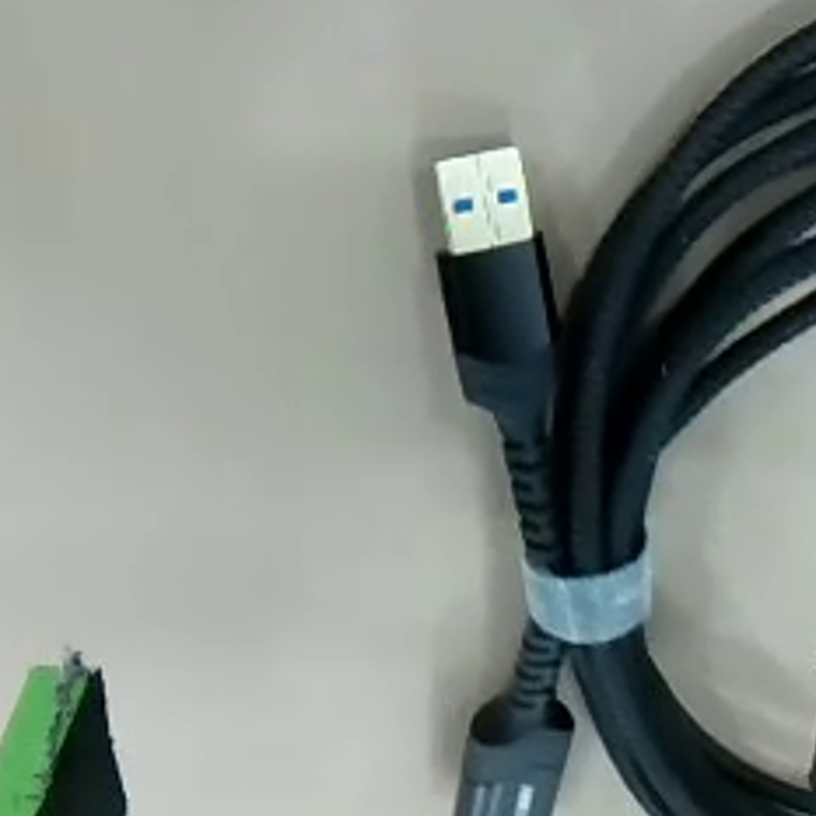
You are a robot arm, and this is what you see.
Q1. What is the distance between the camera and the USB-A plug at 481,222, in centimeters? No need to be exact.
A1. About 16 cm.

